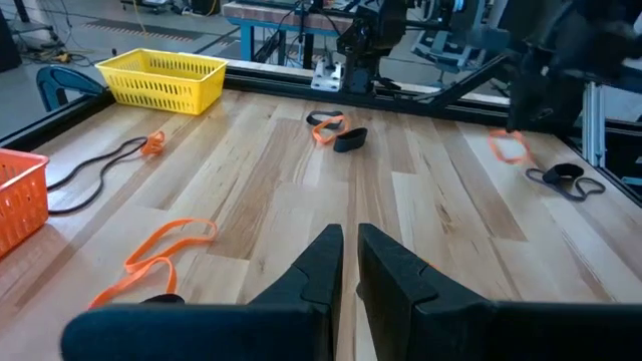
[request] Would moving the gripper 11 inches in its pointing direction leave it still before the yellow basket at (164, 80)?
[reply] Yes.
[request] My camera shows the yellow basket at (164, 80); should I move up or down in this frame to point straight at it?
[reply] up
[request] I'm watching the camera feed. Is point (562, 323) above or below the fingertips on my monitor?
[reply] Below.
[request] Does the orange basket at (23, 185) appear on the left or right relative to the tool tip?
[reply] left
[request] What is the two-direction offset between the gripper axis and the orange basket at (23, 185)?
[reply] 9.2 inches to the left and 1.1 inches down.
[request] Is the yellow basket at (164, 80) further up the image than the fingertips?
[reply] Yes.
